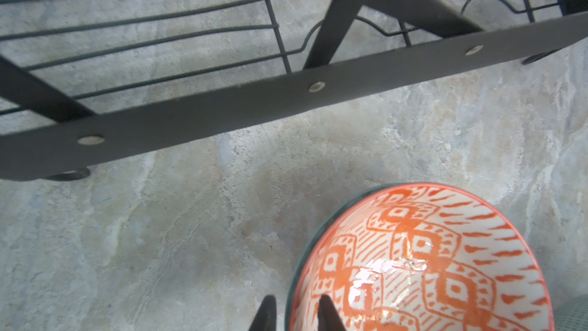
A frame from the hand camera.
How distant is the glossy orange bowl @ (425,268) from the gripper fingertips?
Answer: 3.6 in
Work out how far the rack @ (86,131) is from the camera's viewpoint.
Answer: 3.3 in
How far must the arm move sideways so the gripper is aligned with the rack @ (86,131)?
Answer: left by 2.9 in
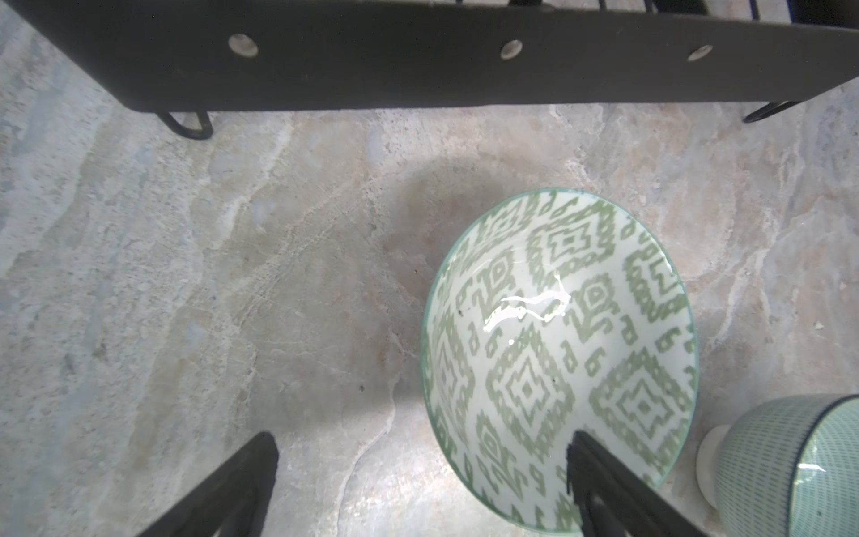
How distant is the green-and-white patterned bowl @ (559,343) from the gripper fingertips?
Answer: 3.8 in
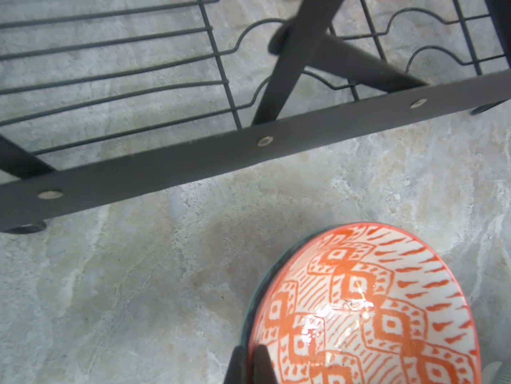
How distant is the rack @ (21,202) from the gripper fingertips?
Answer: 4.2 in
